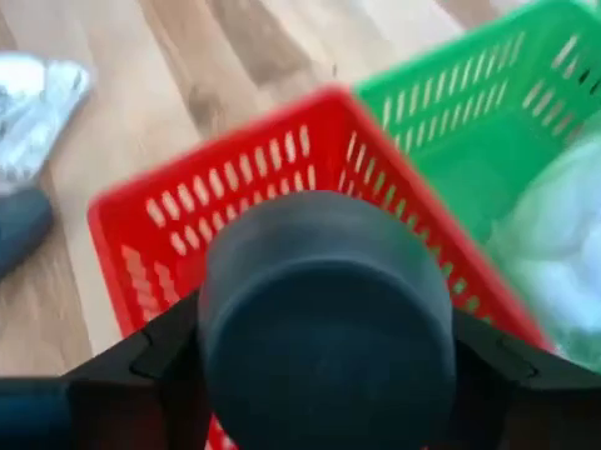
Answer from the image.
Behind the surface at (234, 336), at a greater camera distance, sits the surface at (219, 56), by 0.197 m.
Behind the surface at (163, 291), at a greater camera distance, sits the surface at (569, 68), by 0.027 m.
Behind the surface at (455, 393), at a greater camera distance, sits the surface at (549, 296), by 0.058 m.
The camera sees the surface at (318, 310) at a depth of 0.062 m.
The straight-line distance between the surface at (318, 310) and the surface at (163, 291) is 0.123 m.
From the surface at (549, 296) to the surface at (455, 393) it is 0.076 m.
